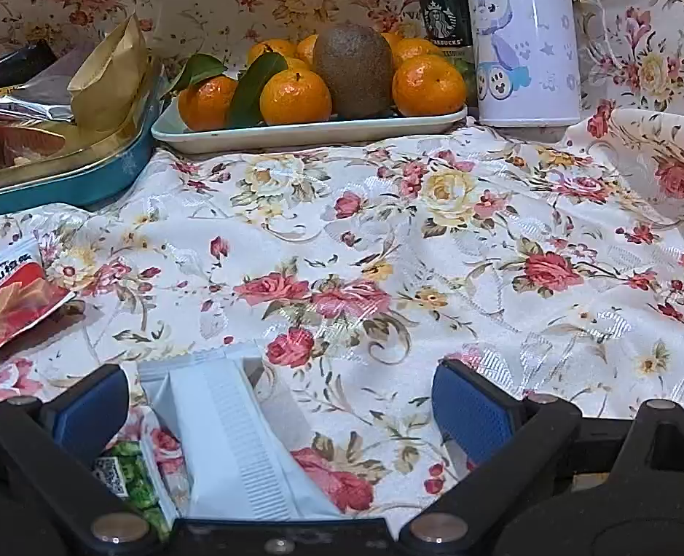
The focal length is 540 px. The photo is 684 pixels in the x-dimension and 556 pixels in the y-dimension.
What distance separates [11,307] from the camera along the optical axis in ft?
0.630

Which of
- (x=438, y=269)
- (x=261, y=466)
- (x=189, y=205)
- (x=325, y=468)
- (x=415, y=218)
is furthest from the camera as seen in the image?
(x=189, y=205)

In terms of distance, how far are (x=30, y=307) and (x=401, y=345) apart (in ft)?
0.474

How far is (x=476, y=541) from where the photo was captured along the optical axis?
57 mm

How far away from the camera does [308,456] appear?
147 millimetres

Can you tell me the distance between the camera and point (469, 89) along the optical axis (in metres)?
0.307

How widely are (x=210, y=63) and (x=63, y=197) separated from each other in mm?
120

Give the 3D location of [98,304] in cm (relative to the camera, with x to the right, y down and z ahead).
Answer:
(-9.9, 1.2, 20.7)

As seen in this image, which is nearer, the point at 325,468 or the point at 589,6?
the point at 325,468

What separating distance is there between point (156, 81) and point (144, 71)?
1.9cm

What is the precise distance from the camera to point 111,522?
5.4cm

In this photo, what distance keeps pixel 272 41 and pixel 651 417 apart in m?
0.353

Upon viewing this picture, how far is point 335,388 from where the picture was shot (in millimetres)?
165

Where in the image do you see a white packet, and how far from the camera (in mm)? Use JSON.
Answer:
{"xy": [230, 439], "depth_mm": 117}

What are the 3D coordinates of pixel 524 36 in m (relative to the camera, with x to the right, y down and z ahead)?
(0.103, -0.130, 0.266)

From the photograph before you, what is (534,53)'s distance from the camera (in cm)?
26.8

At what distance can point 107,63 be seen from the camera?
28.7 cm

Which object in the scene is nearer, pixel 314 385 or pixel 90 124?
pixel 314 385
